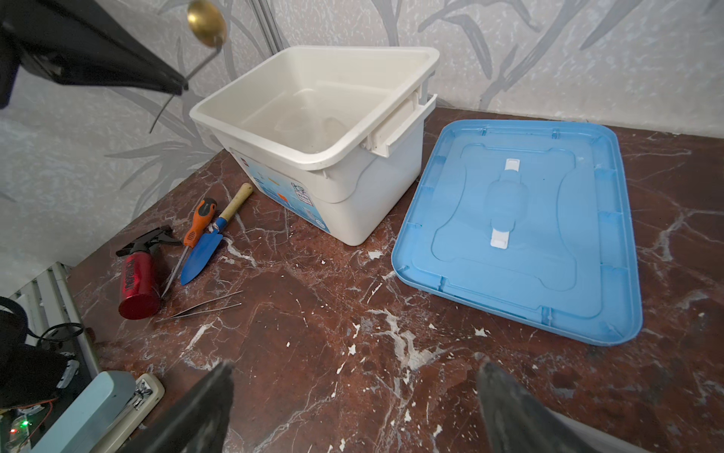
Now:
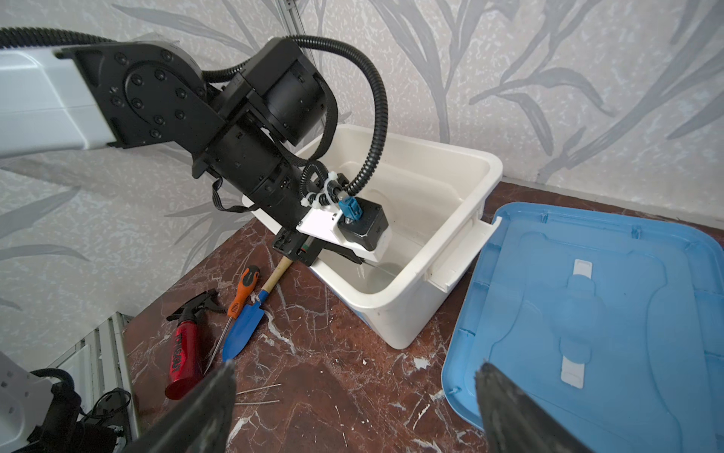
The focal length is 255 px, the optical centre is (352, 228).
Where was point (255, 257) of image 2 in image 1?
[212, 193]
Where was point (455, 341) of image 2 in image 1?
[404, 232]
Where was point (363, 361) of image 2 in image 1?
[322, 262]
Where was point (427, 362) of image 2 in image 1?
[380, 253]
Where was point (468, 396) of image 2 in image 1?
[415, 271]
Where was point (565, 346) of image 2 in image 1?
[495, 222]
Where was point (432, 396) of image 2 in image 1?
[384, 277]
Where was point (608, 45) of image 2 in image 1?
out of view
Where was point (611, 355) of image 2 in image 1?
[530, 222]
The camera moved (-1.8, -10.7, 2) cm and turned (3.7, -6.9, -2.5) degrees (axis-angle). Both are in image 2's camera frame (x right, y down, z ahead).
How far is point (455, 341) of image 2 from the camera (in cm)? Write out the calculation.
In image 1: (404, 232)
Lens distortion: small, but non-square pixels can throw off triangulation
Depth by eye ≈ 33.7 cm
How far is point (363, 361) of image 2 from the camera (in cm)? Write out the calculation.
In image 1: (322, 262)
Lens distortion: small, but non-square pixels can throw off triangulation
Depth by eye ≈ 36.2 cm
